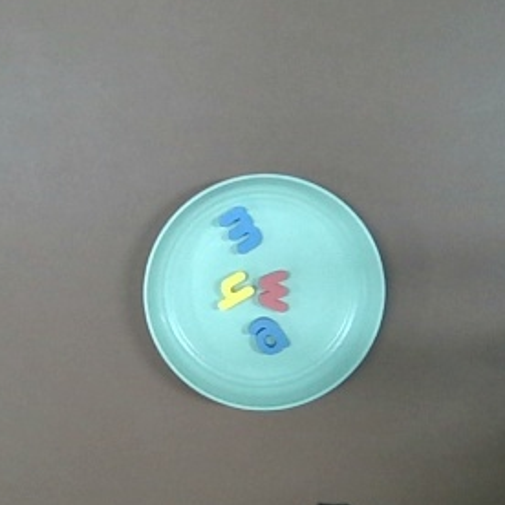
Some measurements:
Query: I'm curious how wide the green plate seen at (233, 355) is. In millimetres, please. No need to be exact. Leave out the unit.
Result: 200
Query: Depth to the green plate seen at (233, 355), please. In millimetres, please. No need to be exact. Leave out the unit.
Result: 621
